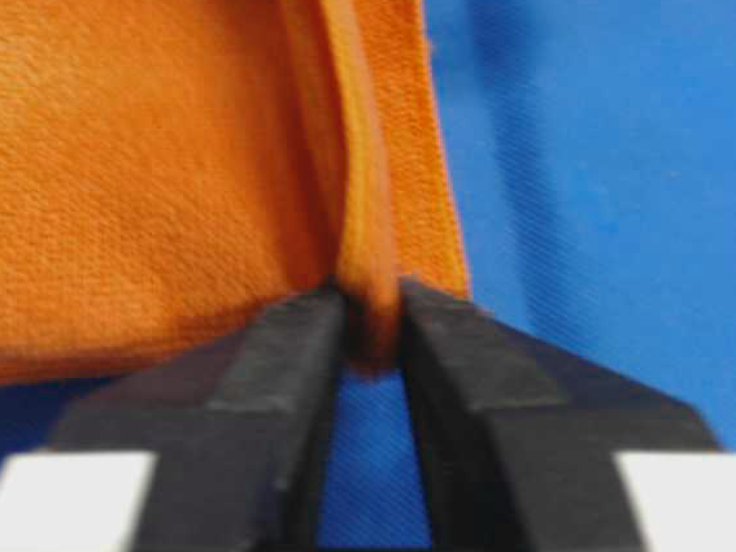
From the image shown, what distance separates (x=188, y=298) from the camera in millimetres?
170

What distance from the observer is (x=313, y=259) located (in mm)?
172

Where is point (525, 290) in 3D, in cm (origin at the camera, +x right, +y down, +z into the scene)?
(3.7, 0.3, 19.8)

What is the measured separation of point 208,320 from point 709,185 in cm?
12.9

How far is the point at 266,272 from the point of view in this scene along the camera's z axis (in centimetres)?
17.2

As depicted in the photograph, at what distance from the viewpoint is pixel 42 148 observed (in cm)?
17.4

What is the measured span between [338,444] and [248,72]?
8.4 cm

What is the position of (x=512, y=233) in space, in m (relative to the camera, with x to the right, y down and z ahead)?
(0.035, -0.010, 0.202)

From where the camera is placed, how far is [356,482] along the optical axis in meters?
0.18

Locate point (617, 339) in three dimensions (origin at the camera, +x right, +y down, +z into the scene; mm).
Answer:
(58, 15, 196)

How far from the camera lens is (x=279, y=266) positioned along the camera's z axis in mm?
172

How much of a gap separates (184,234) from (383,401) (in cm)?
5.8

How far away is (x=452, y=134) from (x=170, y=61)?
72 millimetres

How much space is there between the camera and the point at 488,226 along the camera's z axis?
0.663 feet

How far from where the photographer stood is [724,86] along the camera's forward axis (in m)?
0.22

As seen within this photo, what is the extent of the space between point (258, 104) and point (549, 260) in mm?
79

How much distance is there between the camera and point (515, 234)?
20.2cm

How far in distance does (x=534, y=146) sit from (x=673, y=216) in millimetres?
38
